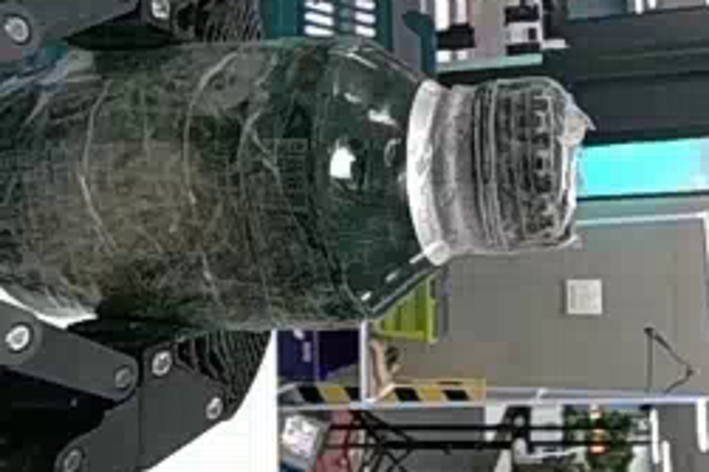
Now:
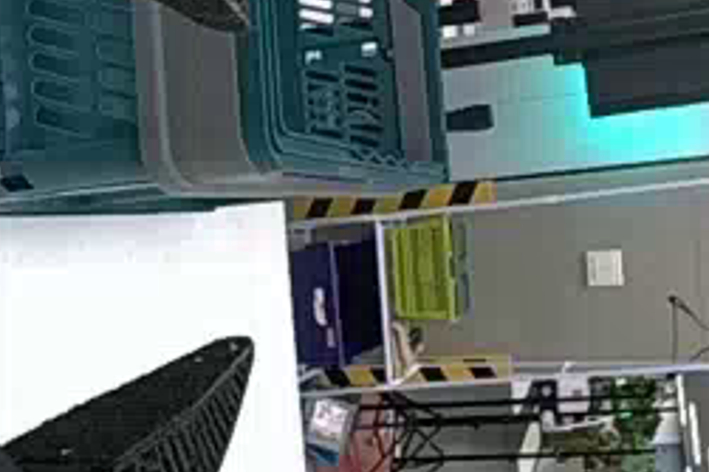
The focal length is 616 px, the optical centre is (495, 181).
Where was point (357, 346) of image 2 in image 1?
[333, 362]
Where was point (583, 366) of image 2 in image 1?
[557, 393]
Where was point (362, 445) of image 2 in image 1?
[331, 465]
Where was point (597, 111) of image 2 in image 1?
[587, 141]
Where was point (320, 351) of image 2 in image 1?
[295, 364]
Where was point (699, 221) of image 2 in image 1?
[678, 255]
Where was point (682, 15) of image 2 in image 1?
[669, 53]
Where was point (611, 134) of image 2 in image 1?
[597, 165]
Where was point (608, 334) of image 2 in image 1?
[584, 363]
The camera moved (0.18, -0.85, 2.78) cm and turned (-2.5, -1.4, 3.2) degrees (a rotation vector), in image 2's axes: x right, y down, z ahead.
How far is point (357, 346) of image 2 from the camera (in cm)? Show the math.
In image 1: (333, 362)
Lens distortion: small
Without the rotation = (333, 362) rotated by (2.5, 1.4, -3.2) degrees = (360, 340)
Parallax in y = 340 - 346 = -6 px, too small to triangulate
Estimated depth ~ 197.7 cm
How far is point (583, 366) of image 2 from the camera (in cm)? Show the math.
In image 1: (557, 393)
Lens distortion: small
Without the rotation = (557, 393) rotated by (2.5, 1.4, -3.2) degrees = (582, 360)
Parallax in y = 360 - 366 = -6 px, too small to triangulate
Estimated depth ~ 210.4 cm
